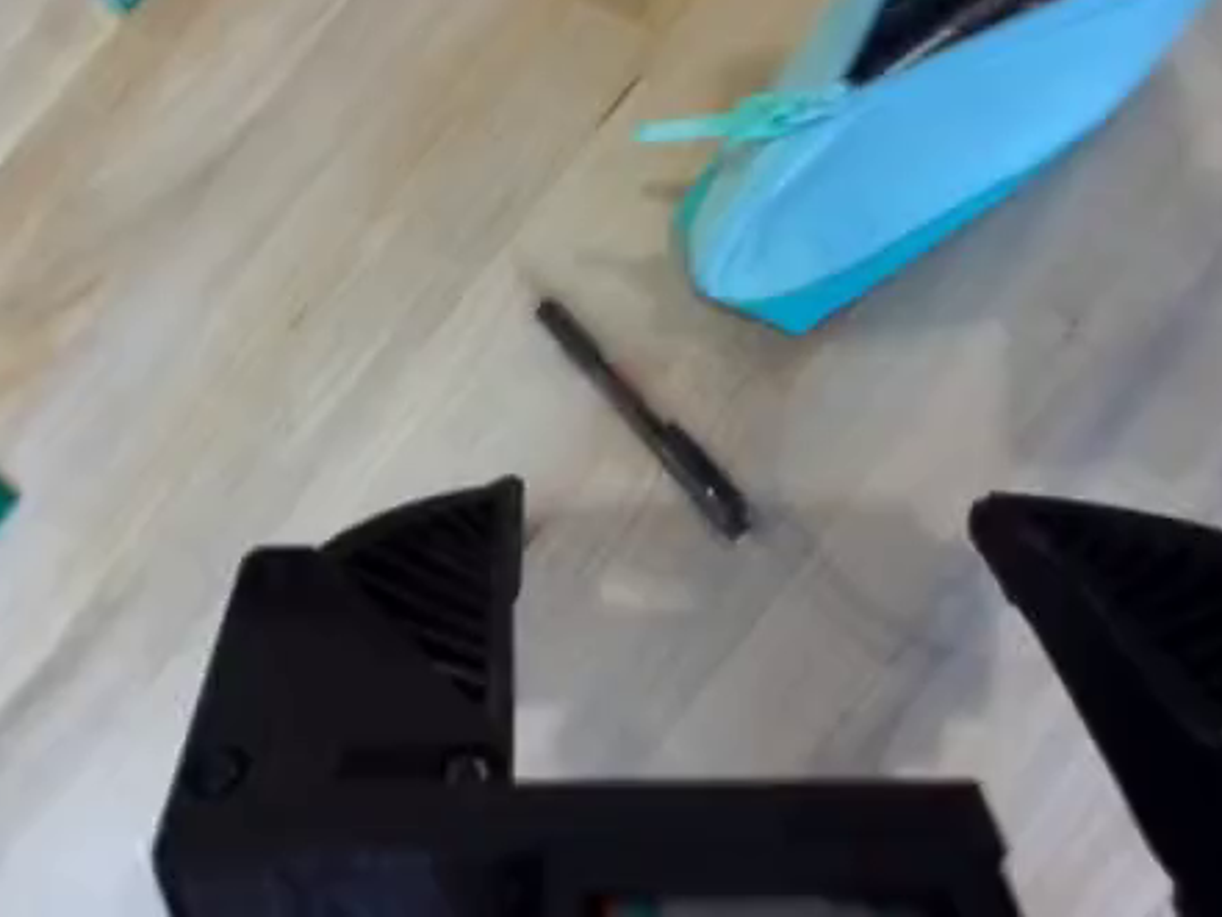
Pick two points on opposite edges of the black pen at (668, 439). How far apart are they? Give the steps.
Real size ≈ 12.6 cm
Edges: (550, 300), (745, 530)
Size in the image = √((745 - 550)² + (530 - 300)²) = 302 px
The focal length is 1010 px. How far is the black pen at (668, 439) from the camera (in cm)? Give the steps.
Distance from the camera = focal length × real size / size in the image = 1010 × 12.6 / 302 = 42.1 cm
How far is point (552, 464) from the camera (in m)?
0.424
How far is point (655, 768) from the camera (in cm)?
39.7
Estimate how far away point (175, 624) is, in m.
0.432
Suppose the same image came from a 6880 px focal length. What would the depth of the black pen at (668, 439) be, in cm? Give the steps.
Distance from the camera = focal length × real size / size in the image = 6880 × 12.6 / 302 = 287.0 cm
